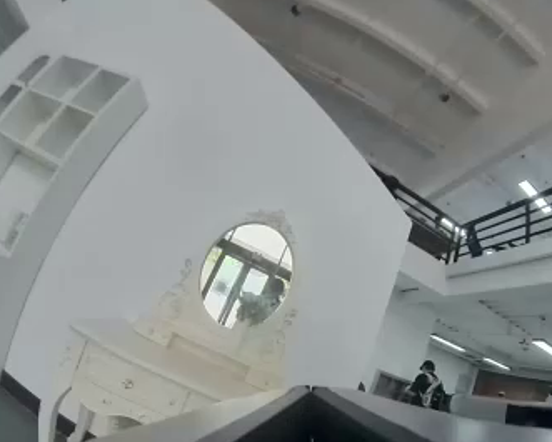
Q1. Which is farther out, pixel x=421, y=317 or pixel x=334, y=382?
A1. Pixel x=421, y=317

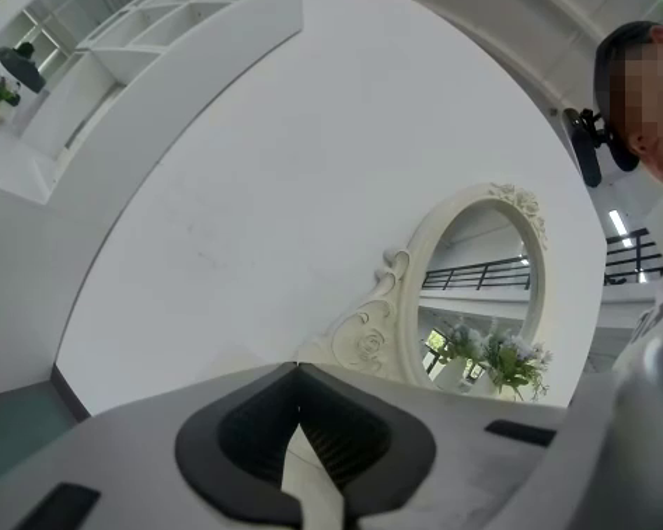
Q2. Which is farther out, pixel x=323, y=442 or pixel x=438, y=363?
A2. Pixel x=438, y=363

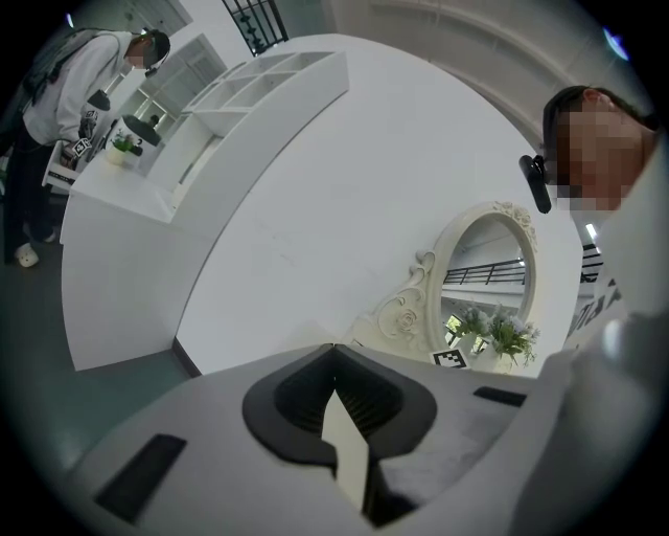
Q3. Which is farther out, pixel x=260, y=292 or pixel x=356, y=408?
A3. Pixel x=260, y=292

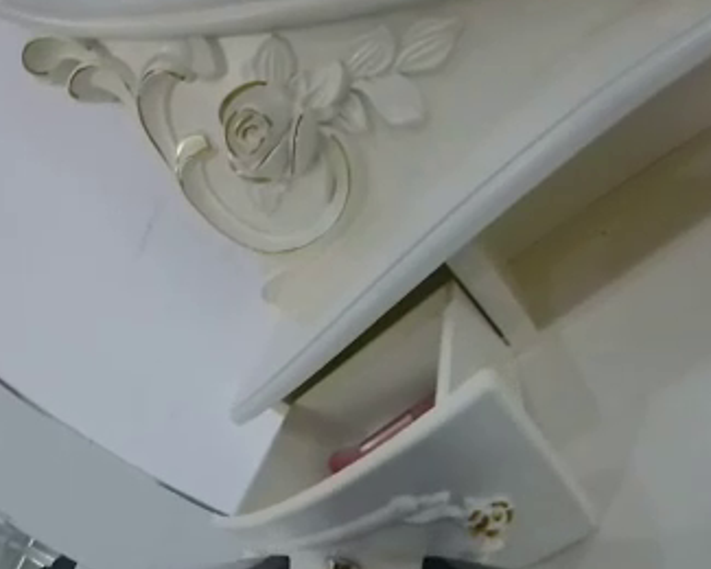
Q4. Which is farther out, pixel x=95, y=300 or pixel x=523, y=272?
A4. Pixel x=95, y=300

